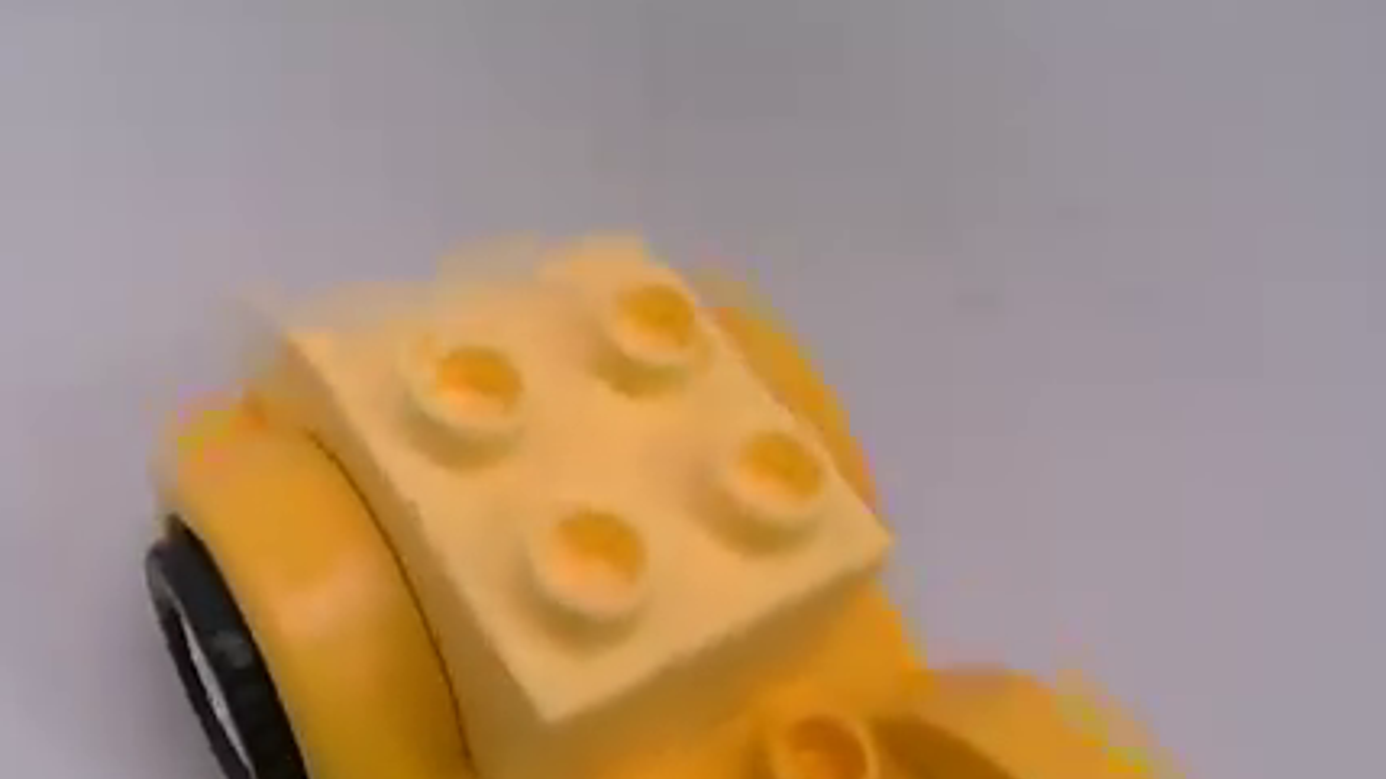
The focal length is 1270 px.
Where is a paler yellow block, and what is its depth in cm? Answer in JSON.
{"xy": [576, 525], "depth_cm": 9.1}
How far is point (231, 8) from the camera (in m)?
0.172
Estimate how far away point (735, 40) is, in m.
0.192
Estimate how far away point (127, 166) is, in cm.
15.2
